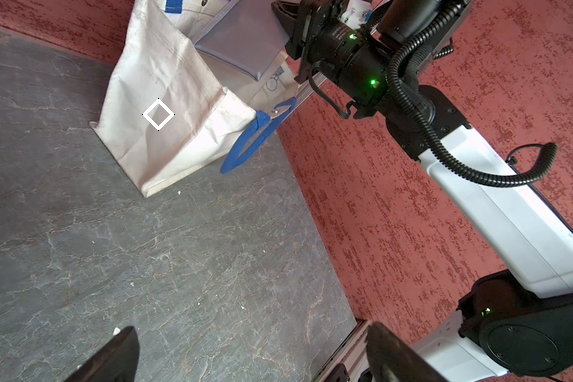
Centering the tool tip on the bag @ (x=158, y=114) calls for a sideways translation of 0.143 m to the left.
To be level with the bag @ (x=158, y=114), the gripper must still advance 0.305 m.
